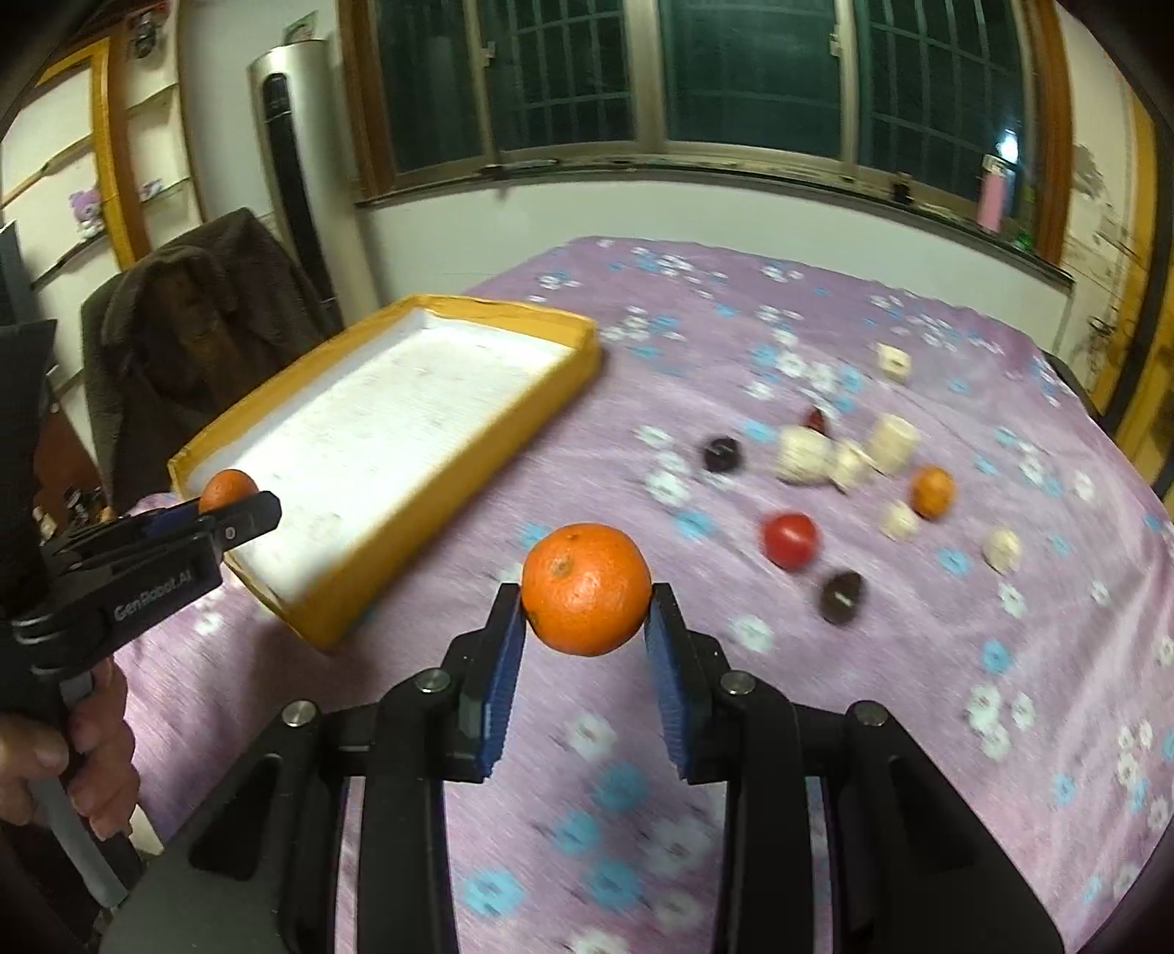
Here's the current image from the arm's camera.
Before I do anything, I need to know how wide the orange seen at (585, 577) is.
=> approx. 0.032 m
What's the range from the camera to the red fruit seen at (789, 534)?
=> approx. 0.199 m
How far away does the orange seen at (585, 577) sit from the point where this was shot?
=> approx. 0.102 m
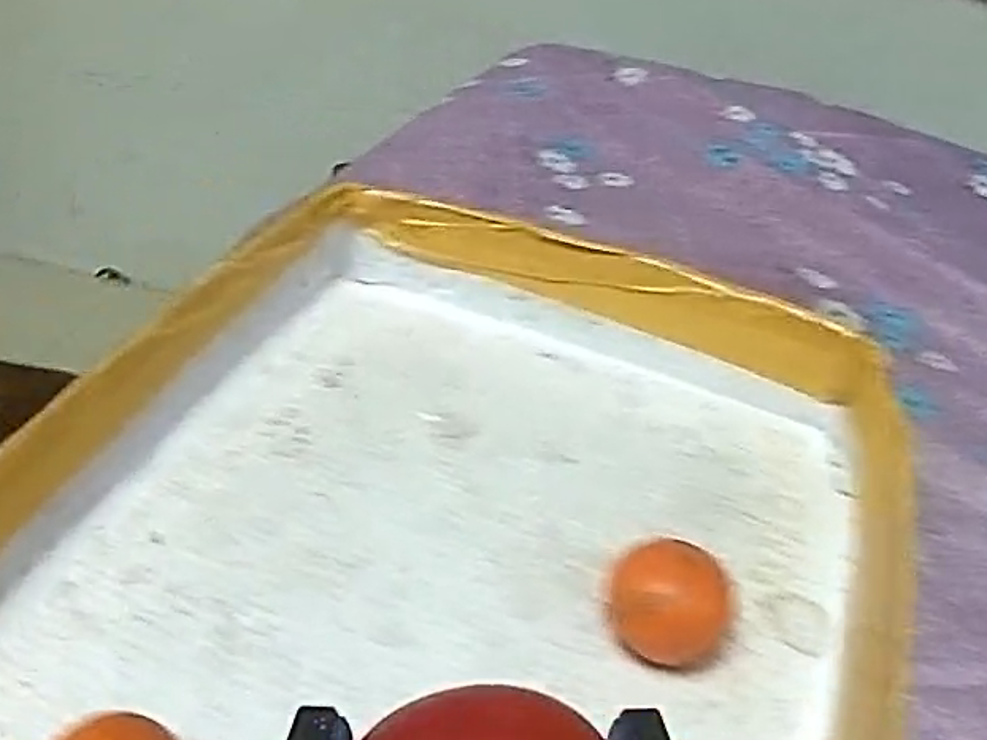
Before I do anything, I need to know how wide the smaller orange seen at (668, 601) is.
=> approx. 0.033 m
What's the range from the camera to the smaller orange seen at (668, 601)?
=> approx. 0.242 m
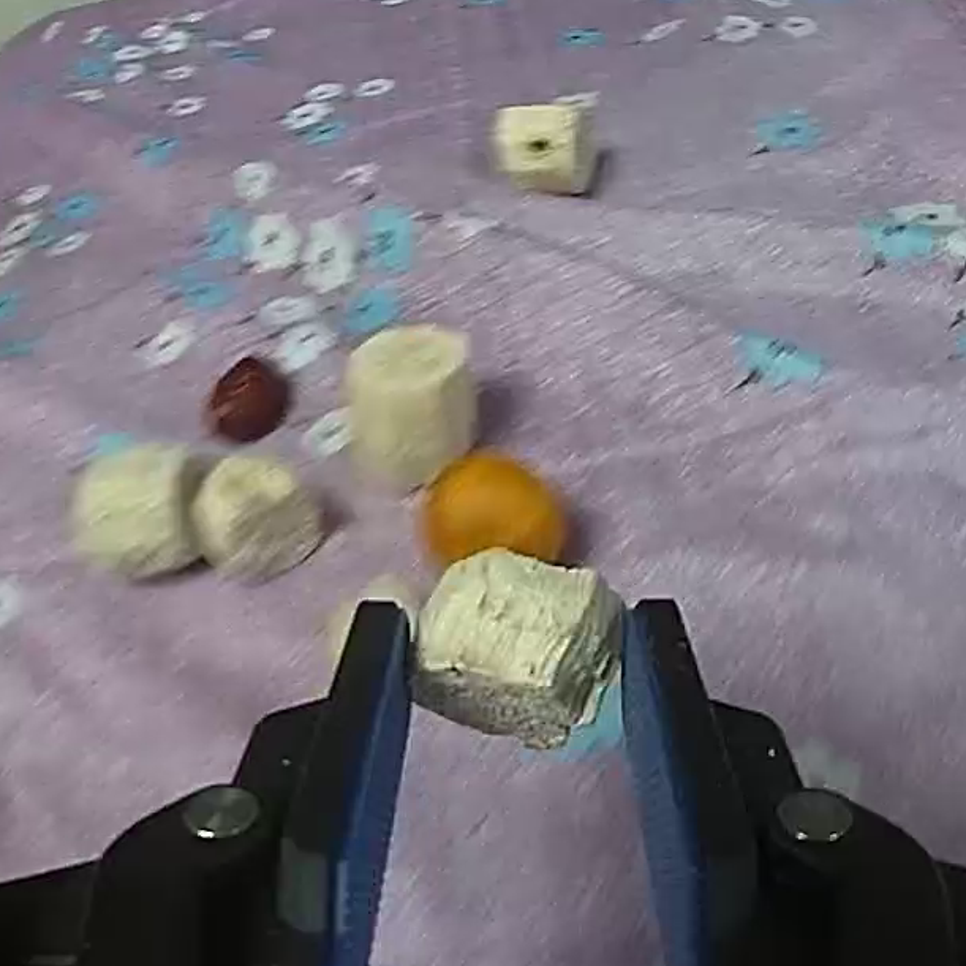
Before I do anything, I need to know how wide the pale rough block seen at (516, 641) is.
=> approx. 0.023 m
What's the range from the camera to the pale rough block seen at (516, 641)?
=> approx. 0.113 m
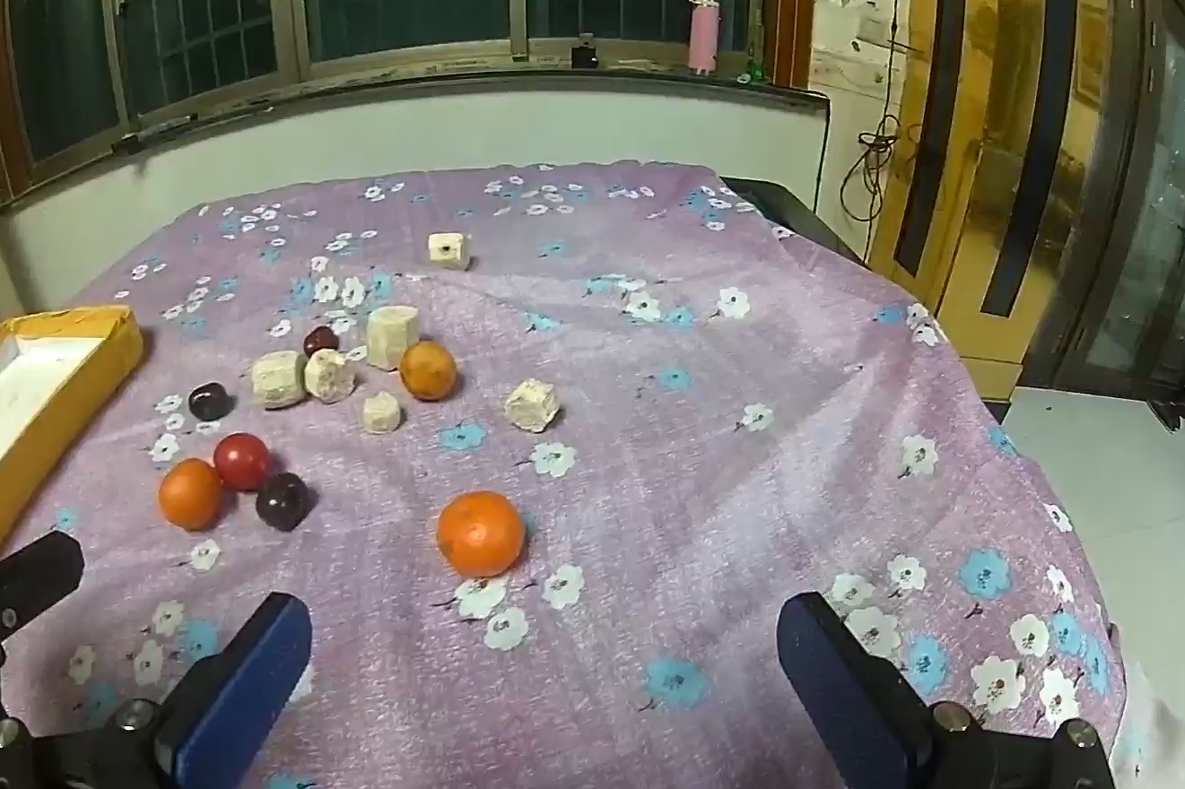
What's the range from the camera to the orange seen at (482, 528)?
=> approx. 0.203 m
